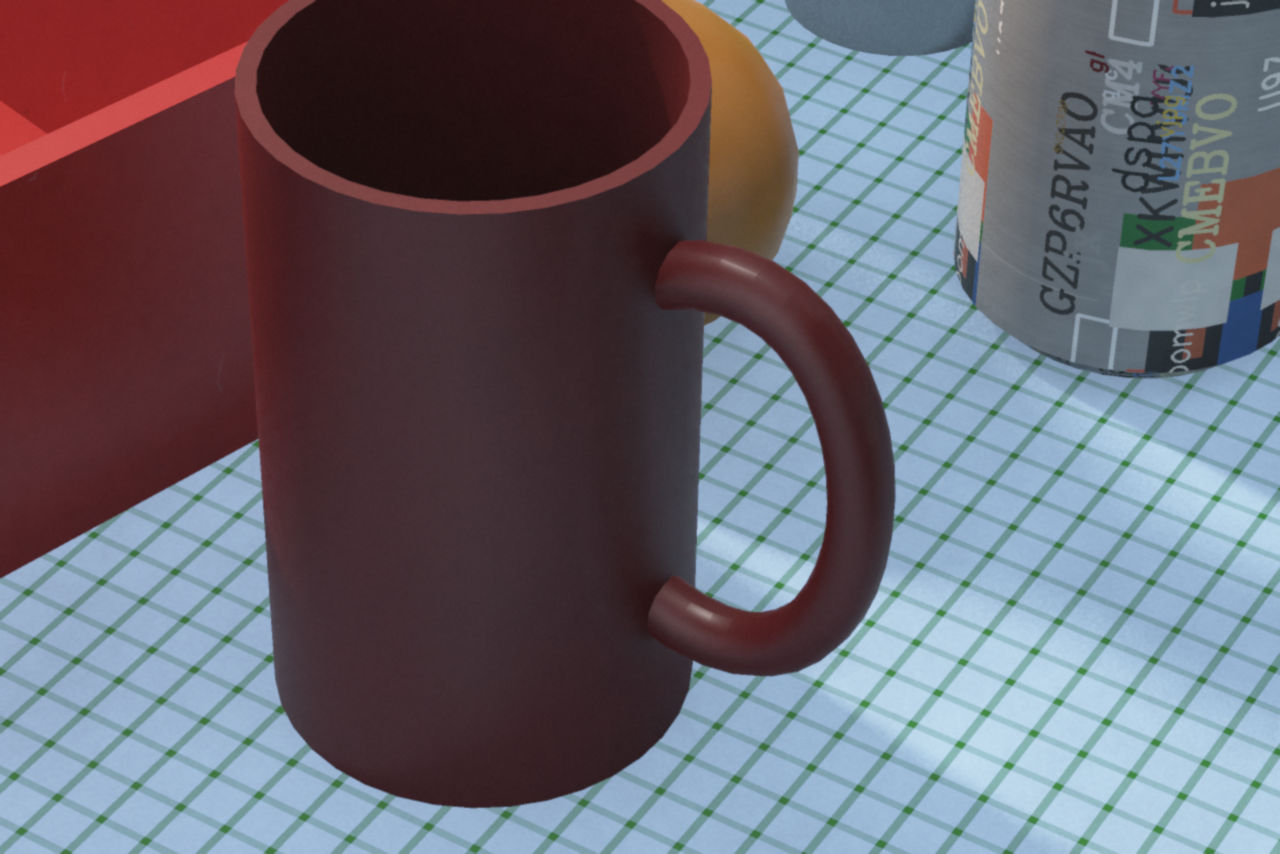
**From this vantage point, how far off is pixel (435, 237)?
a: 14.7 cm b: 26.4 cm c: 47.3 cm d: 8.2 cm**
c

**Would you say the mug seen at (511, 391) sits under 30 cm away from the camera?
a: Yes b: No**
b

**please estimate depth for pixel (867, 571)
a: 29.3 cm b: 17.0 cm c: 87.0 cm d: 50.5 cm**
d

**Tell me which of pixel (1037, 327) and pixel (499, 734) sits nearer to the lens.
a: pixel (499, 734) b: pixel (1037, 327)**
a

**I'm wondering how far the mug seen at (511, 391) is from pixel (867, 571).
a: 9.0 cm b: 5.9 cm**
b

